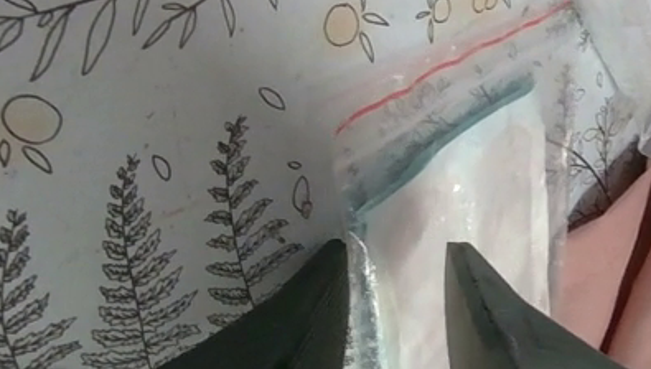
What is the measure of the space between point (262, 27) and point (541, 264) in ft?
0.42

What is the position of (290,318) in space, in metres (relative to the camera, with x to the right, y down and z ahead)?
(-0.004, 0.018, 0.099)

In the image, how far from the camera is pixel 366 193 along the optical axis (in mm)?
151

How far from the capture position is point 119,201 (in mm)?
113

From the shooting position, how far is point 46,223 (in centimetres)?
10.7

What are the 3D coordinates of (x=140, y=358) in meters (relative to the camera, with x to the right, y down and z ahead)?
(-0.032, 0.030, 0.128)

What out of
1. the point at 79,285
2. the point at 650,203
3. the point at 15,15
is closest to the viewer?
the point at 15,15

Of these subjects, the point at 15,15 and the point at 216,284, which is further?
the point at 216,284

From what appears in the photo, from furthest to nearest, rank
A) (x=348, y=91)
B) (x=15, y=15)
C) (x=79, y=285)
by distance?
(x=348, y=91), (x=79, y=285), (x=15, y=15)

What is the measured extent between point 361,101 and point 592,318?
0.462 ft

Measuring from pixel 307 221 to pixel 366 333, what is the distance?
0.04 m

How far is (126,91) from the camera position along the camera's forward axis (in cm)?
10.7

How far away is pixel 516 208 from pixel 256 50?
9.8 cm

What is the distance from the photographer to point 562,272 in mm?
223

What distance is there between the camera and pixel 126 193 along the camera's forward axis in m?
0.11

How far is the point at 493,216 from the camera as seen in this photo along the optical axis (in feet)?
0.59

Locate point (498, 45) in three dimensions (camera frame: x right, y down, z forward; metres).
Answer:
(0.041, -0.033, 0.164)

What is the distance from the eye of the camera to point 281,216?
0.451 ft

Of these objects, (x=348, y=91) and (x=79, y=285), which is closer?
(x=79, y=285)

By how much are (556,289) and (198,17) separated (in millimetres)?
158

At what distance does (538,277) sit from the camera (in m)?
0.21

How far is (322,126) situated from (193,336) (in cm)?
4.6

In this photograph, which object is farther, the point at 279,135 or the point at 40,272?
the point at 279,135
